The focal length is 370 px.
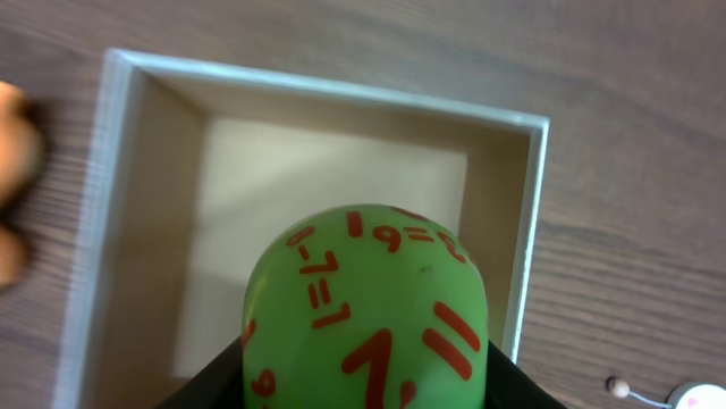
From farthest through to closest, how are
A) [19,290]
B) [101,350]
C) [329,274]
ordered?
[19,290] > [101,350] > [329,274]

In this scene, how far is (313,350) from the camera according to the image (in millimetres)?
58

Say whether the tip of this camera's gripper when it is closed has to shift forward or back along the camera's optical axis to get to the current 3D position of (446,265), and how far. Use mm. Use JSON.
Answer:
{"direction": "back", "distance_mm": 24}

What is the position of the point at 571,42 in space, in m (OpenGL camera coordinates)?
(0.152, 0.115, -0.262)

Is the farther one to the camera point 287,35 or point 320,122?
point 287,35

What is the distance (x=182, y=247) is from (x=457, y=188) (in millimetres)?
190

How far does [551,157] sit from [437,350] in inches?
9.55

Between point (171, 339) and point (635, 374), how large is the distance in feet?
1.062

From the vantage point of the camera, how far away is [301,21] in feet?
0.846

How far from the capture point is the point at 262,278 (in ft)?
0.227

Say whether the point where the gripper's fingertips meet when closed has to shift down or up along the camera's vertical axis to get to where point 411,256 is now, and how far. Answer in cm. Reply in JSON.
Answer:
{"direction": "up", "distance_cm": 2.5}

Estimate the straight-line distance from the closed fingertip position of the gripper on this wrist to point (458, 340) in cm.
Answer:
3.8

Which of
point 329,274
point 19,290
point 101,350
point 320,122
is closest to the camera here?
point 329,274

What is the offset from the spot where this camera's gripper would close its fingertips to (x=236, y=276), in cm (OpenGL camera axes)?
(-8.4, -1.6, -15.8)

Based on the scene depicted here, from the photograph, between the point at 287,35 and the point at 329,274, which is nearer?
the point at 329,274

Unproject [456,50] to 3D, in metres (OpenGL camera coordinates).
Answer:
(0.069, 0.108, -0.260)

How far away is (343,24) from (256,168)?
0.387 ft

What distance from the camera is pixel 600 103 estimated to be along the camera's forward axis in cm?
26.2

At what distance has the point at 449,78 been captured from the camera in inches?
10.22

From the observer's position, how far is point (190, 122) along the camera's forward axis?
0.740 ft

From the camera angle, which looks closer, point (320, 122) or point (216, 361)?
point (216, 361)

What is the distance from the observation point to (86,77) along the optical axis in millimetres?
253

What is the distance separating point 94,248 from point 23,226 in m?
0.154

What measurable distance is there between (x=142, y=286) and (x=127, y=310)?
1.5cm

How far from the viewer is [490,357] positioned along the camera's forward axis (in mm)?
69

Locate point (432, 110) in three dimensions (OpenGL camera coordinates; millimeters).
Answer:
(33, 42, -168)

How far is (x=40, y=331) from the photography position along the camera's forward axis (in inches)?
9.86
